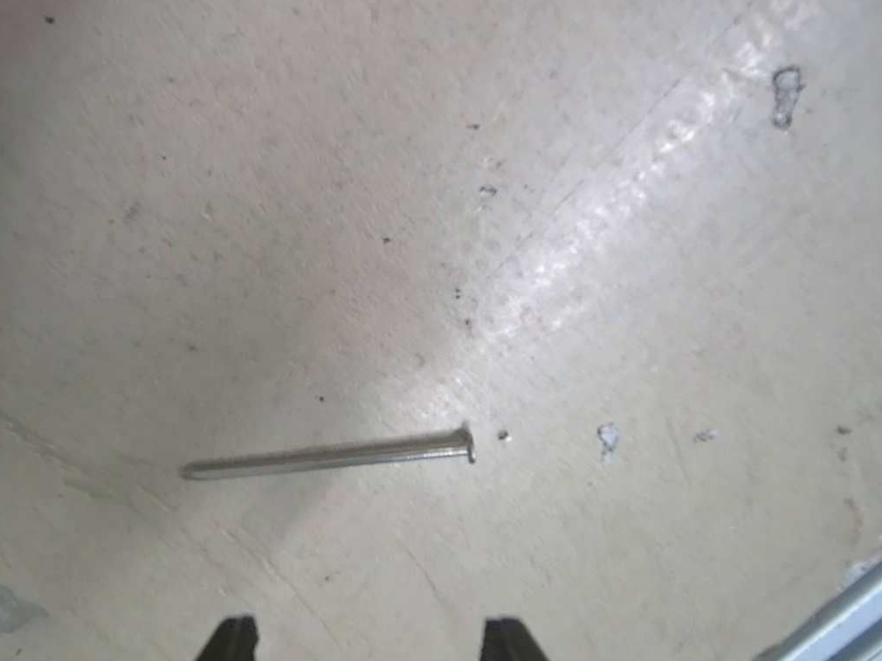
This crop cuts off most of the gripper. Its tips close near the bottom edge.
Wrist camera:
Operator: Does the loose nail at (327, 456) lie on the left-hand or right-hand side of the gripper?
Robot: Left for the loose nail at (327, 456).
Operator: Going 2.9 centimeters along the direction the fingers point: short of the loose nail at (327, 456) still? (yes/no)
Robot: Yes
